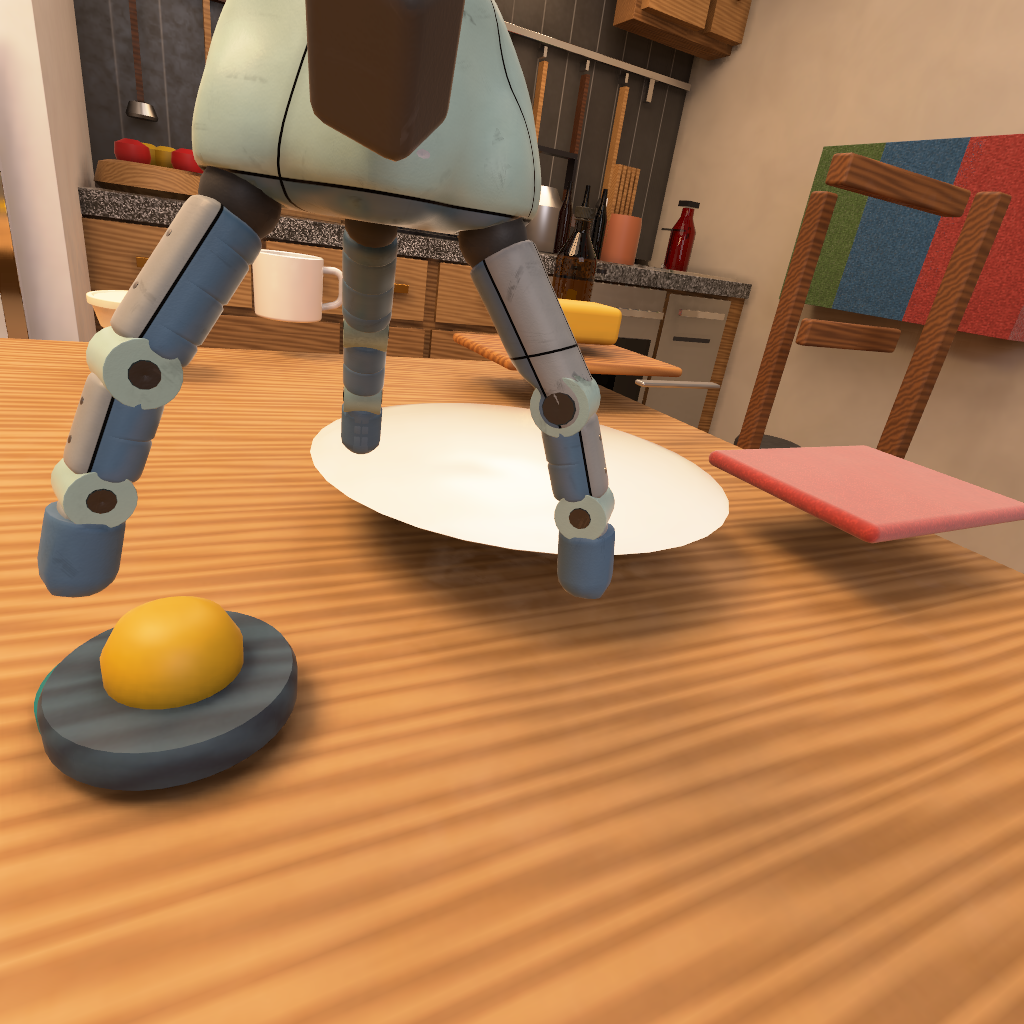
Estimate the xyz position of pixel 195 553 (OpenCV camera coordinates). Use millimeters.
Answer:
(-201, 26, 392)

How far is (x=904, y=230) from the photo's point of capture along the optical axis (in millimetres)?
2236

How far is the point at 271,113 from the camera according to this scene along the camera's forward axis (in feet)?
0.455

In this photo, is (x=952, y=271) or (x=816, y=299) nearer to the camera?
(x=952, y=271)

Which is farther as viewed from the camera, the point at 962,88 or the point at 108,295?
the point at 962,88

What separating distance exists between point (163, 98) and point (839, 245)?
107.22 inches

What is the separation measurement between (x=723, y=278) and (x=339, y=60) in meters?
3.417

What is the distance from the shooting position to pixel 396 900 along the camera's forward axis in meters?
0.208

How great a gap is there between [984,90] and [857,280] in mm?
700

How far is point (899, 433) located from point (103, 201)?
2.261 m

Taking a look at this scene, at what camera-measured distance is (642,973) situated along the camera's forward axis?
198 mm

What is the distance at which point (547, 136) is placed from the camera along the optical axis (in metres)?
3.135

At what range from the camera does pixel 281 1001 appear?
177 mm

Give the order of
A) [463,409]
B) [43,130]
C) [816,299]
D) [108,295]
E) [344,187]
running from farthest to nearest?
[816,299]
[43,130]
[108,295]
[463,409]
[344,187]

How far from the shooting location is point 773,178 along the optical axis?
2936mm

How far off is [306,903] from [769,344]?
5.880 feet

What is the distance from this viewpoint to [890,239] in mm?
2281

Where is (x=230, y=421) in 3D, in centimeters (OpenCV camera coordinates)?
(-29.0, -9.3, 63.5)

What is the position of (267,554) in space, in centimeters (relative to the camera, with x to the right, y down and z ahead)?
(-16.0, 2.8, 40.3)

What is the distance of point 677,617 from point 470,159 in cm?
31.9

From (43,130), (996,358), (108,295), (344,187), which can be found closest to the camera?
(344,187)

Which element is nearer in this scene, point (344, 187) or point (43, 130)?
point (344, 187)

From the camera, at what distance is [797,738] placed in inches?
12.23
